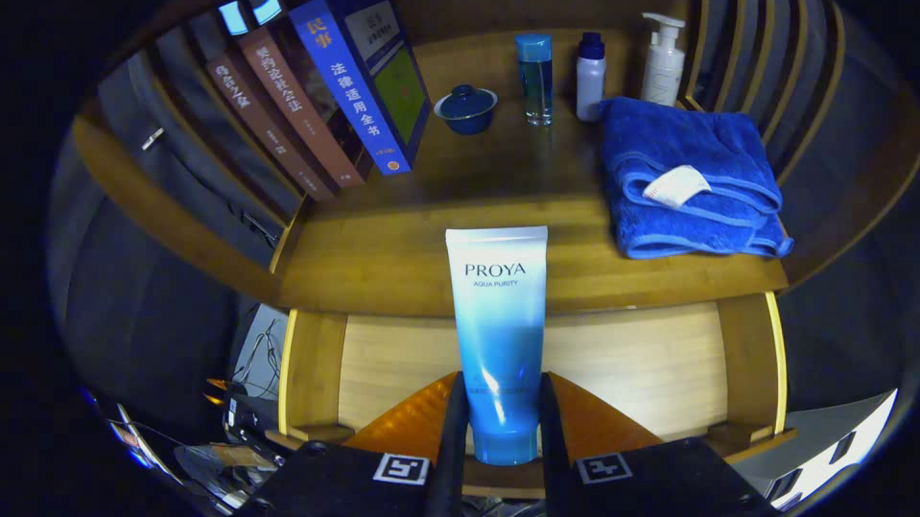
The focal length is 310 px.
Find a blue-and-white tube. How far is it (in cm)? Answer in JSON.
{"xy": [499, 328], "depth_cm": 11.4}
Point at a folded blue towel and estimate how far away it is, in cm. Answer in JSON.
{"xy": [691, 175], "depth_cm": 20.7}
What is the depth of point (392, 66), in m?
0.273
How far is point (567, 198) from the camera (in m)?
0.300
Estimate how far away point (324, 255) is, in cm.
29.9
